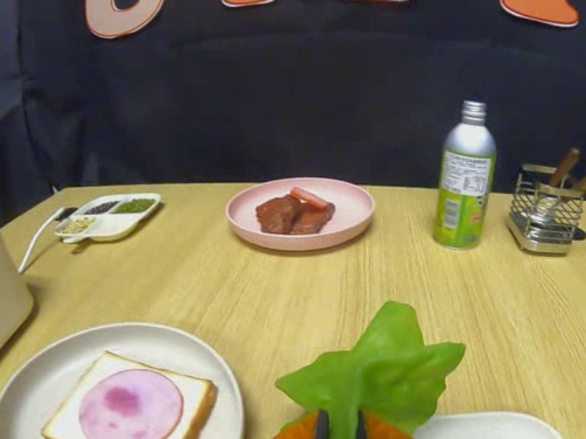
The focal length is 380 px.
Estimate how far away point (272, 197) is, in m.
0.608
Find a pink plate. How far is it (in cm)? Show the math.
Position in the image: (340, 193)
Endpoints: (227, 214), (371, 214)
Span in the image = 371 - 227 = 144 px
Physical span ≈ 21.5 cm
Distance = focal length × physical span / span in the image = 380 × 21.5 / 144 = 56.7 cm
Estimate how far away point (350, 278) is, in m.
0.426
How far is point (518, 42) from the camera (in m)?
0.540
